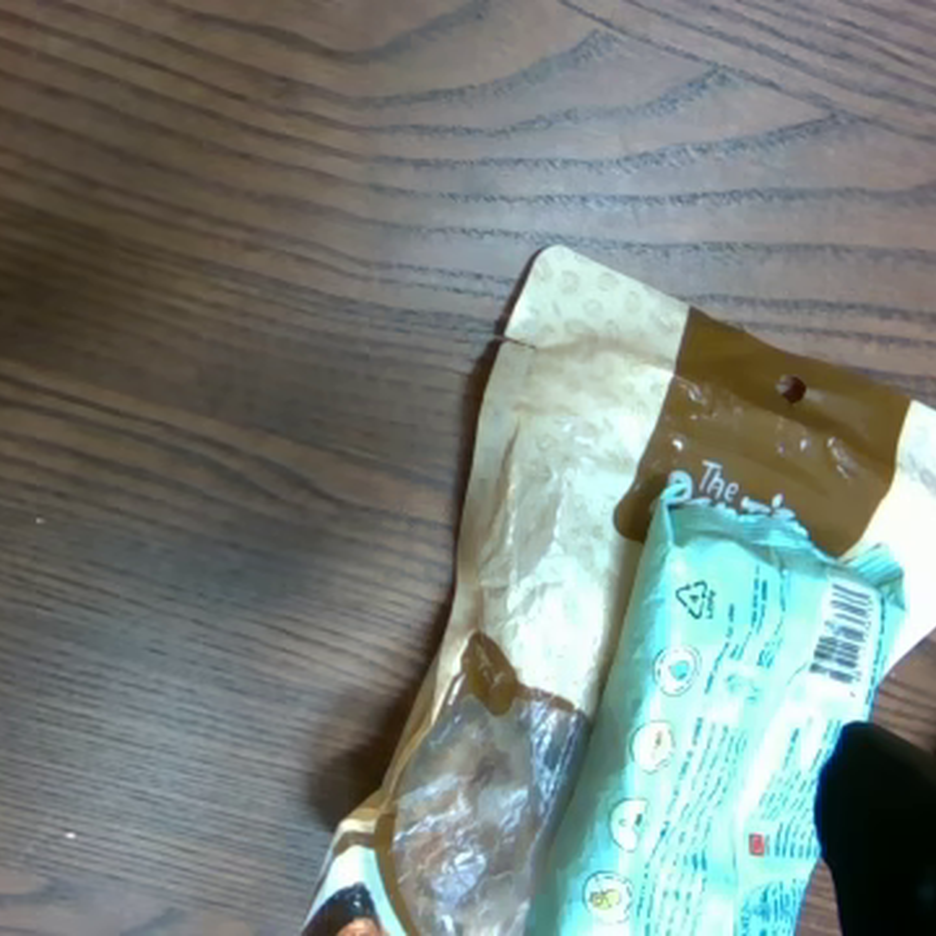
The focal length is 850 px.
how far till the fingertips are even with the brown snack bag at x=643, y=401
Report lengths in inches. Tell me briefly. About 5.1 in.
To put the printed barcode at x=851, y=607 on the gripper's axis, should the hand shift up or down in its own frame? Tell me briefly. It's down.
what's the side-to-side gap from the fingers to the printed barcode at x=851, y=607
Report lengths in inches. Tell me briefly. It's 4.8 in to the right.
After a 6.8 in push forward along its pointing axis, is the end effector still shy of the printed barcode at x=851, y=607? No
